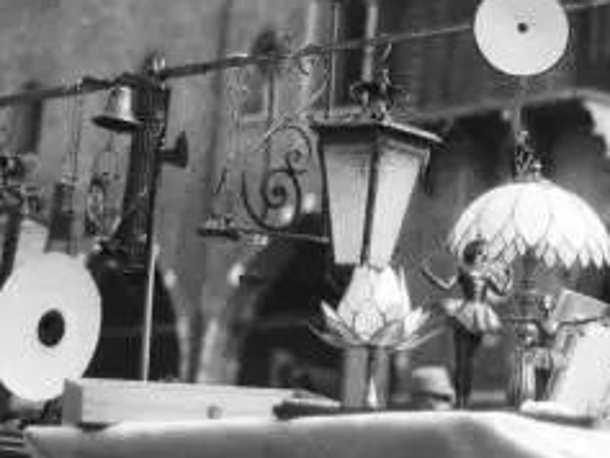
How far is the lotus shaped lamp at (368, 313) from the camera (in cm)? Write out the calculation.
Opposite edges: (320, 312), (429, 312)
Physical span ≈ 31.7 cm
Span in the image = 429 - 320 = 109 px
Focal length ≈ 2130 px
Distance = focal length · physical span / span in the image = 2130 · 31.7 / 109 = 619.5 cm
